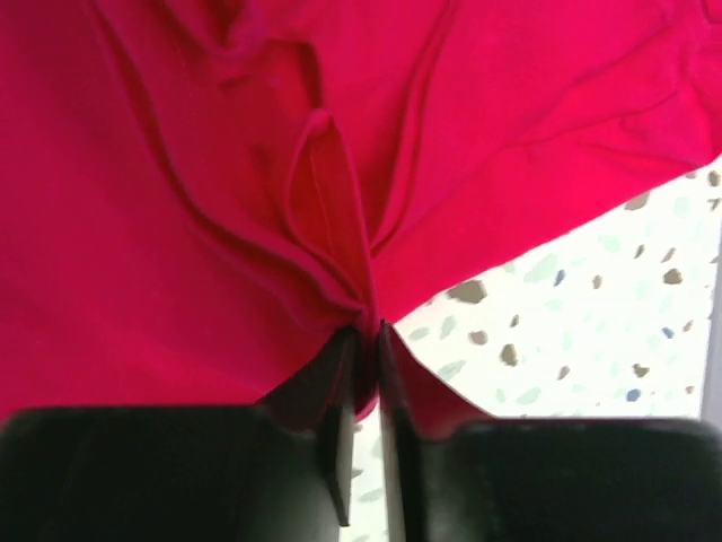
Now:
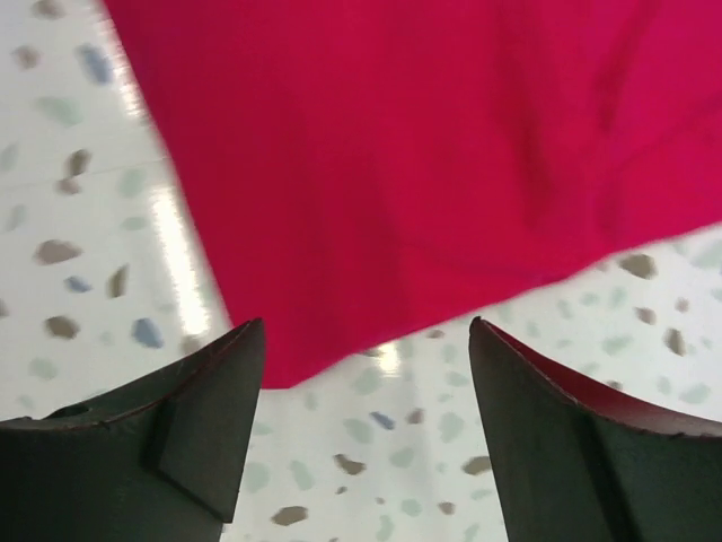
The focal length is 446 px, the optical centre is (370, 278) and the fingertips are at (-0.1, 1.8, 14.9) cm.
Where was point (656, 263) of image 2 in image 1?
[484, 286]
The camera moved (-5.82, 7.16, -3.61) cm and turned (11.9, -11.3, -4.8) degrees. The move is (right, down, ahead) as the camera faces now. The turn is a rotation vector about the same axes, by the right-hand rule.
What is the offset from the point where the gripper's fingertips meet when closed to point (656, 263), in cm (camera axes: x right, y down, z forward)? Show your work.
Match in image 1: (484, 286)
Lens distortion: small
With the camera's turn undone = (484, 286) rotated by (-11.9, 11.3, 4.8) degrees = (584, 399)
Disparity in y = 399 - 263 = 136 px
Pixels from centre = 399 - 278 = 121 px
Depth = (focal length * move down - pixels from centre * move ahead) / disparity = (446 * 7.16 - 121 * (-3.61)) / 136 = (3193.36 - (-436.81)) / 136 = 3630.17 / 136 = 26.7 cm
Right of the camera: about 17.4 cm
Down from the camera: about -0.9 cm
Offset = (right, down, depth) - fingertips = (17.4, -0.9, 26.7) - (-0.1, 1.8, 14.9) = (17.5, -2.7, 11.8) cm
Would closing now pinch that exact spot? no
